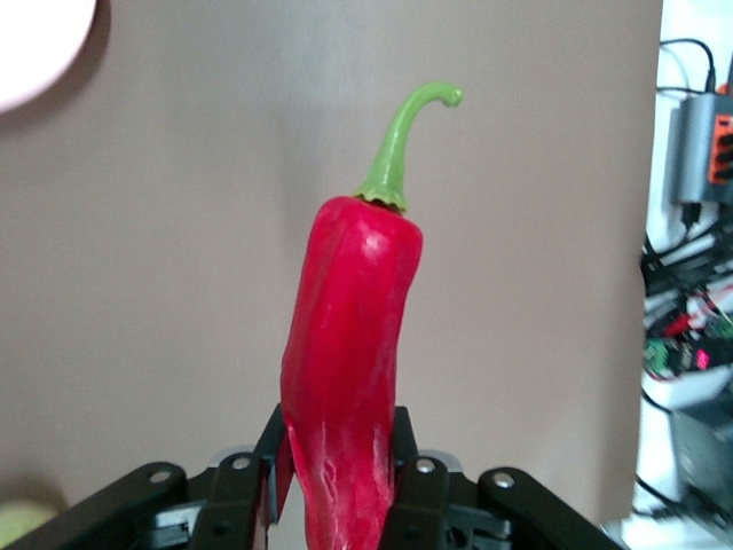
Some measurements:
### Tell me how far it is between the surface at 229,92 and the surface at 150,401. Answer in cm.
Roughly 25.4cm

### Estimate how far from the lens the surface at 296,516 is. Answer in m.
Roughly 0.383m

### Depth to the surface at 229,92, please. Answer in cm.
Roughly 34.4cm

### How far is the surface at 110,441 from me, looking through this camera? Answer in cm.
Roughly 35.5cm

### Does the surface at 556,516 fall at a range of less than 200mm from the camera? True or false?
True

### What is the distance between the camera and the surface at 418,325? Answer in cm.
Roughly 38.4cm

